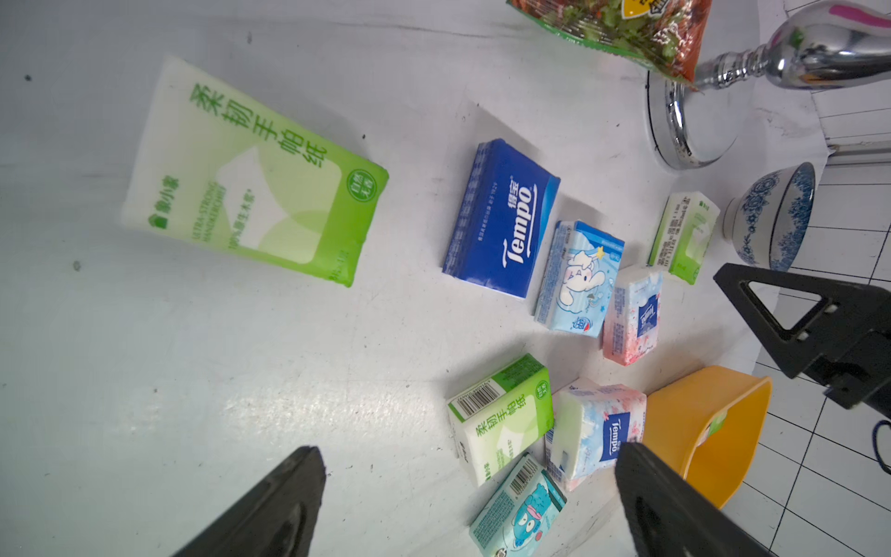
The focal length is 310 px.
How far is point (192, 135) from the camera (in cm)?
10.0
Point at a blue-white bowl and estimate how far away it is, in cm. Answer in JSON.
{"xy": [765, 217], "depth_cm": 32.5}
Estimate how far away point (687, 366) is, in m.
0.417
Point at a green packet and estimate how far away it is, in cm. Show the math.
Position in the image: (242, 184)
Opposite edges: (238, 254), (277, 113)
Span in pixels = sqrt((277 - 238)^2 + (254 - 113)^2) = 146 px
Actual span ≈ 4.9 cm
Distance from the camera = focal length * actual span / span in pixels = 310 * 4.9 / 146 = 10.4 cm
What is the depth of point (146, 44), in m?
0.110
